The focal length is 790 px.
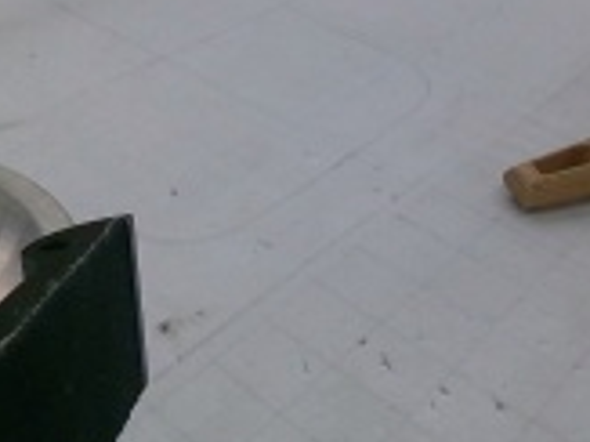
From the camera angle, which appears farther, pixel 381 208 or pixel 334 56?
pixel 334 56

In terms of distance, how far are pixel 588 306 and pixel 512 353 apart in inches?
1.21

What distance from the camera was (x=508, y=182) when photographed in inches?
10.00

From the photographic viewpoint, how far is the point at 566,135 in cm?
28.5

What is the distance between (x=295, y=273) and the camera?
0.760ft

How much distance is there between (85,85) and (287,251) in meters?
0.125

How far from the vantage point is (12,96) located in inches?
12.10

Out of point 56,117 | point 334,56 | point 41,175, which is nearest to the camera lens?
point 41,175

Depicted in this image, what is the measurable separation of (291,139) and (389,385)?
113 millimetres

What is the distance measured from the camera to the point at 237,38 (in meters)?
0.343

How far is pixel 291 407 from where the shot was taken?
195 millimetres

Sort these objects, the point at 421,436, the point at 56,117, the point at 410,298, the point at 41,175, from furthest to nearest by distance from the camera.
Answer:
the point at 56,117
the point at 41,175
the point at 410,298
the point at 421,436

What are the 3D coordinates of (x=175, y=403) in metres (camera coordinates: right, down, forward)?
(-0.029, 0.045, 0.197)

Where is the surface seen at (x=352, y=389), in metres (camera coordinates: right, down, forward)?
(0.015, 0.043, 0.199)

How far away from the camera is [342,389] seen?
0.653 ft

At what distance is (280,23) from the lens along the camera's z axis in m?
0.355

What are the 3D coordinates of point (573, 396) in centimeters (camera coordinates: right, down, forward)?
(7.1, 4.5, 19.5)

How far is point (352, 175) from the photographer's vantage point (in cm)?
26.7

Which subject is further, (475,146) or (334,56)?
(334,56)

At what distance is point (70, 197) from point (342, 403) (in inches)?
4.68

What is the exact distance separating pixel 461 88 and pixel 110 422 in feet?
0.809

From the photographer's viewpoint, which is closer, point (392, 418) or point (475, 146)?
point (392, 418)
